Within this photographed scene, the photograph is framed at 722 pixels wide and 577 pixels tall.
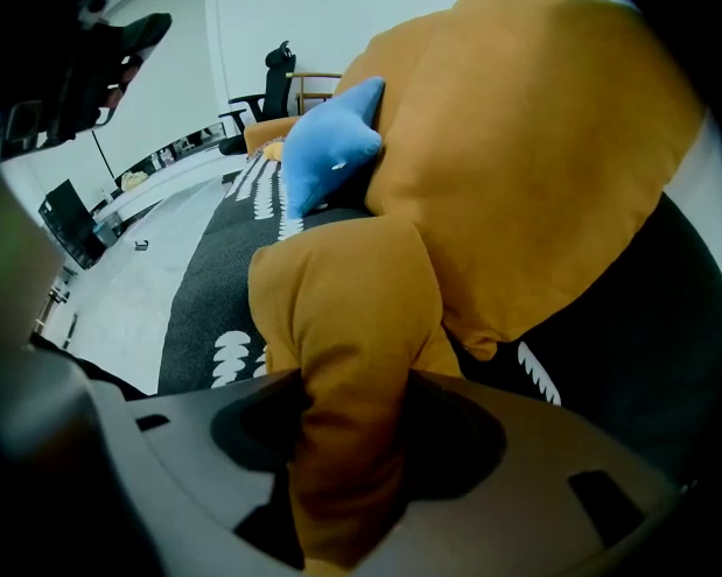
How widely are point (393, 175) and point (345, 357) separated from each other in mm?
243

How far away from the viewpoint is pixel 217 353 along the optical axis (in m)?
0.17

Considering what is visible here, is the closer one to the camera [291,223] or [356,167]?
[356,167]

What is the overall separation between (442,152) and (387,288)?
169 millimetres

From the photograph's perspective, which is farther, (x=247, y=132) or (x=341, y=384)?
(x=247, y=132)

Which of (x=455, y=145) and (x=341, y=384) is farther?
(x=455, y=145)

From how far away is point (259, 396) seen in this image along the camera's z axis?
56mm

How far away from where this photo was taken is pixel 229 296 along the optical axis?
21.1 cm

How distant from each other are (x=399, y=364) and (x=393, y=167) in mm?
249

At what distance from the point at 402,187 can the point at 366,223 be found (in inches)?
5.79

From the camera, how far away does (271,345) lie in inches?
4.32

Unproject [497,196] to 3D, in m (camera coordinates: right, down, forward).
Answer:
(0.117, -0.077, 0.119)

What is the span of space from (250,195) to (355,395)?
54.8 centimetres

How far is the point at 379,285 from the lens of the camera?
94 mm

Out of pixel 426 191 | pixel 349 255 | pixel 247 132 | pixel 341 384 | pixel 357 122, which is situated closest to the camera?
pixel 341 384

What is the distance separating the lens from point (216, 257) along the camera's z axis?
266mm

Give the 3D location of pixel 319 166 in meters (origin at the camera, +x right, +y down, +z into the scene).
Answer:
(-0.077, -0.228, 0.283)

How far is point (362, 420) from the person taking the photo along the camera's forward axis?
7.2 cm

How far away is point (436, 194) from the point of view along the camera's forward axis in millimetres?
170

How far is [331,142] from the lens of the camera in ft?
0.80

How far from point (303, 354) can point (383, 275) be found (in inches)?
2.40

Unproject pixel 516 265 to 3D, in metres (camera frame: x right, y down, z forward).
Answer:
(0.134, -0.019, 0.125)

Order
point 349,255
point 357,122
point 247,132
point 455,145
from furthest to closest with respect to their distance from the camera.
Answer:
point 247,132 → point 357,122 → point 455,145 → point 349,255
